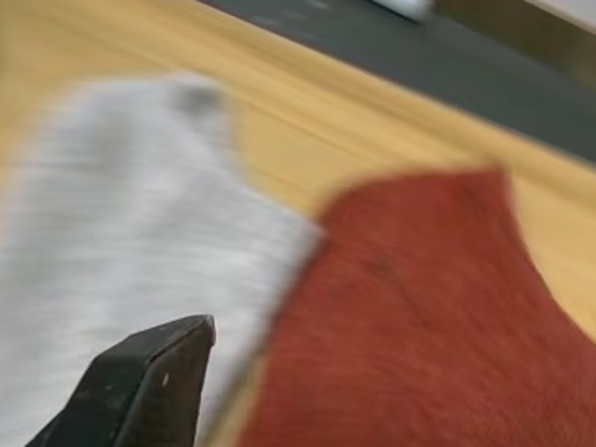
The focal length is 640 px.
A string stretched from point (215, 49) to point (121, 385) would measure nine inches.
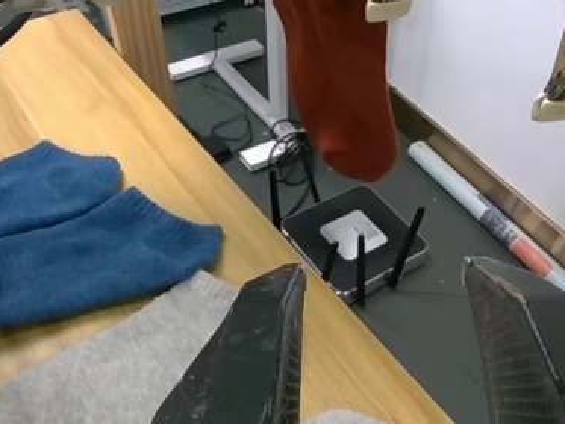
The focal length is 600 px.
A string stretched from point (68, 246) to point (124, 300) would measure two inches.
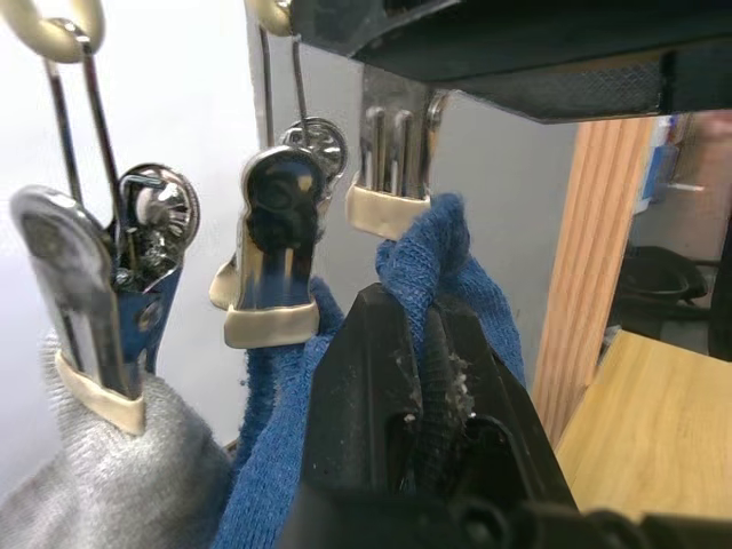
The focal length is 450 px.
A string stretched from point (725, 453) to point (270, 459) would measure sixteen inches.
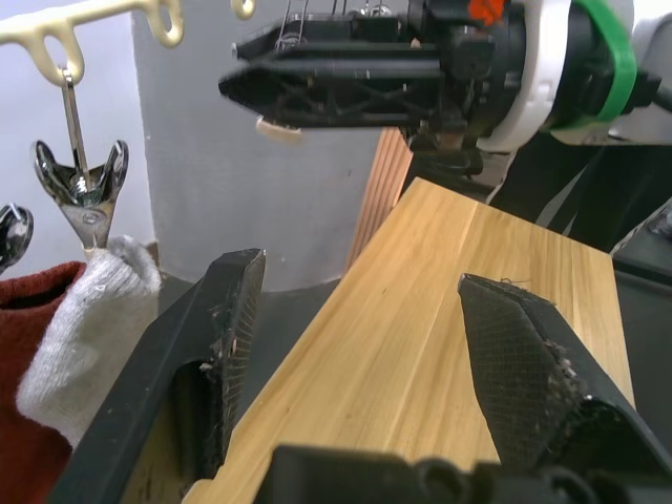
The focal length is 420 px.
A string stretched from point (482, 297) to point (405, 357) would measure twelve inches.
